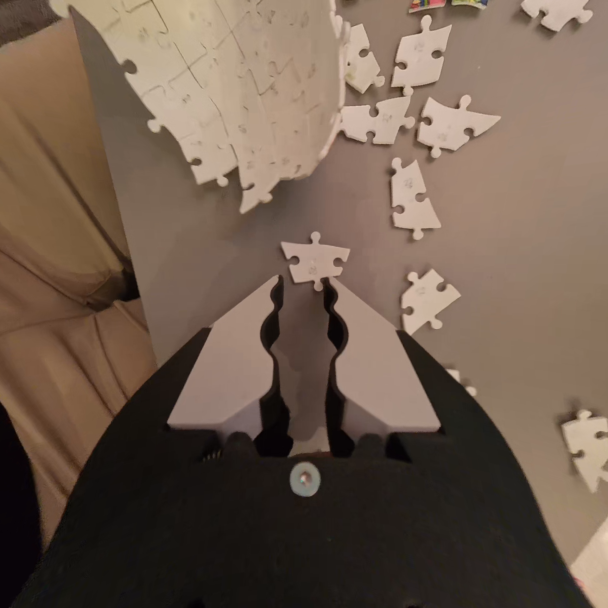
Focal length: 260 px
Guess how far the spot at pixel (13, 472) is from the lens. Round it. Tell me briefly.
16 centimeters.

Depth of the spot at pixel (377, 533) from the viewer? Round it. Tell me briefly.
Depth: 4 centimeters.

Give the range difference of the spot at pixel (579, 201) relative to the spot at pixel (199, 367). Round it. Tell me briefly.
My estimate is 7 centimeters.

Please determine whether the spot at pixel (62, 25) is closer to the camera than the spot at pixel (183, 197). Yes or no?
No.

Between the spot at pixel (183, 197) and the spot at pixel (199, 367), what's the distance? Round it. Tell me briefly.
approx 12 centimeters

